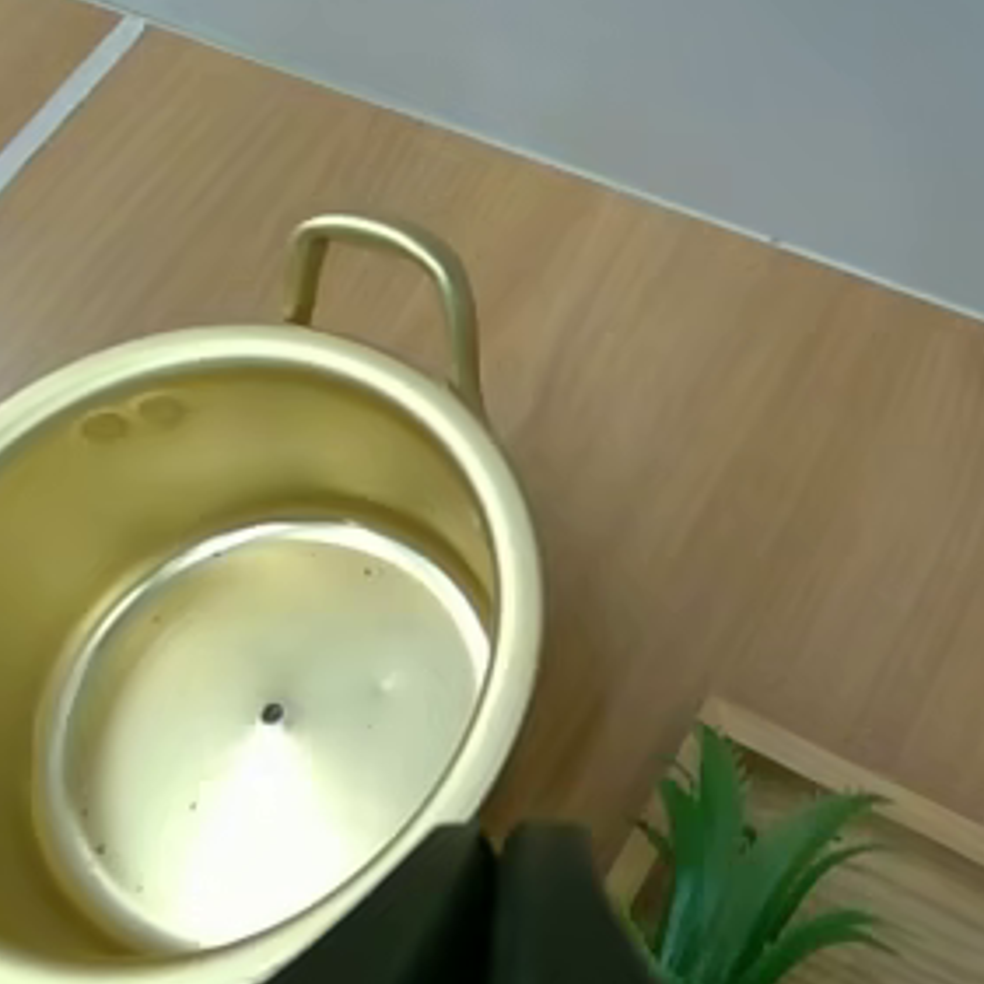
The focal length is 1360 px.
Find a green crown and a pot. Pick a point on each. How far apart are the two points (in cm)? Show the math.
Green crown: pixel (747, 894), depth ≈ 27.9 cm
Pot: pixel (155, 698), depth ≈ 36.6 cm
Gap in the image plane ≈ 15.7 cm
Depth gap = 36.6 - 27.9 = 8.7 cm
Straight-line distance = √(gap in the image plane² + depth gap²) = √(15.7² + 8.7²) = 17.9 cm
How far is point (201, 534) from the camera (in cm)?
38.0
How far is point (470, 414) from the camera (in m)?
0.321
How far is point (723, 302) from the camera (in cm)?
41.9
